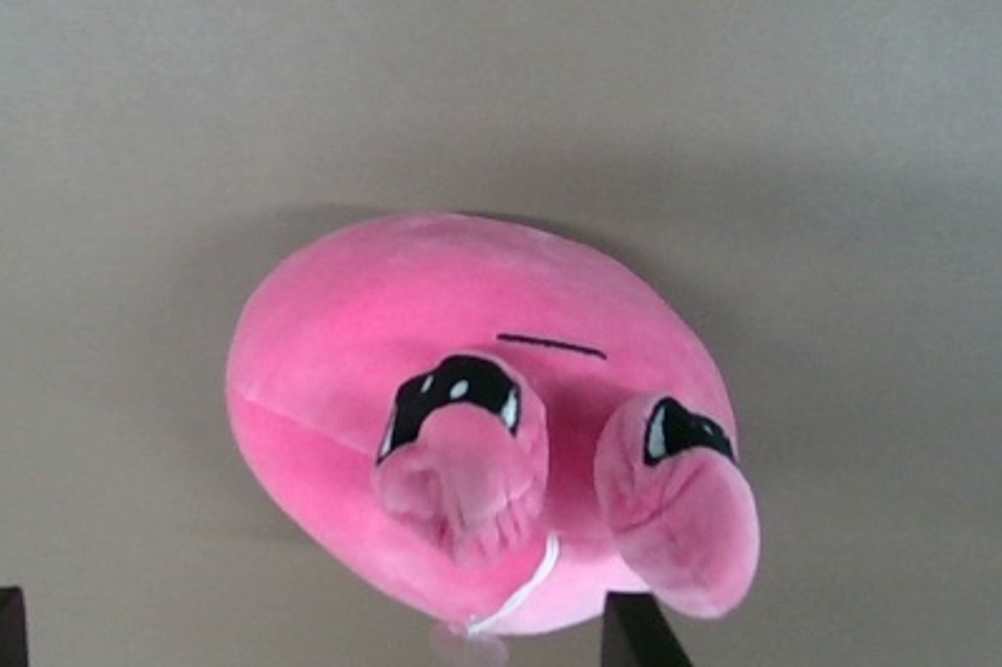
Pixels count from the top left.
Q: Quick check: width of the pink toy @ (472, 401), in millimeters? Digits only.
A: 168
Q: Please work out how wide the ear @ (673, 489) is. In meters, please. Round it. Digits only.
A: 0.04
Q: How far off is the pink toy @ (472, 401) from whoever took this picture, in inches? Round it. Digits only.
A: 10
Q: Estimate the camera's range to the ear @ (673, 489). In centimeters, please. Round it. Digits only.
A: 26
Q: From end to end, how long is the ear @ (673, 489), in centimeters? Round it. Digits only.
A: 6
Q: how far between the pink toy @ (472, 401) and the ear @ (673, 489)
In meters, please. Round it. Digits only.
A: 0.06
